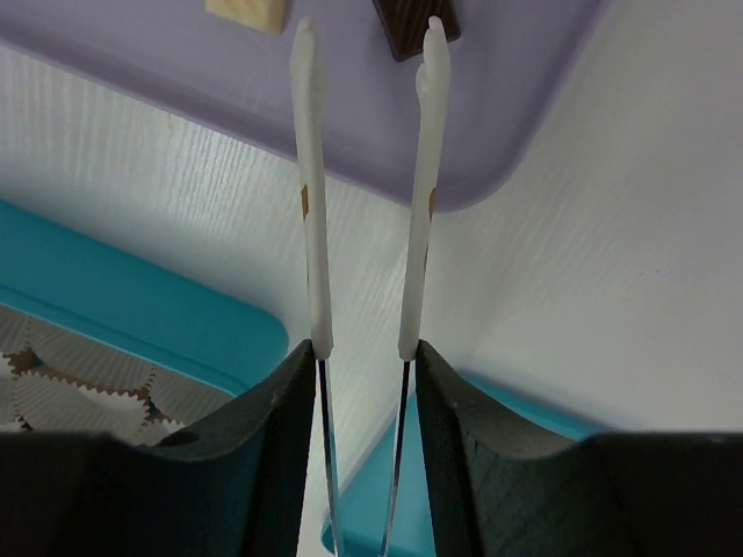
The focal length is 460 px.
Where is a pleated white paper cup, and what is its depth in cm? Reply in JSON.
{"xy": [101, 366], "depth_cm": 23.4}
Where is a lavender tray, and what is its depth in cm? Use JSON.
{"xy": [215, 72], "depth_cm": 18.4}
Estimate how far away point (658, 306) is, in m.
0.226
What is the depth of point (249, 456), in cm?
6.3
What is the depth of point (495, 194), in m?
0.203
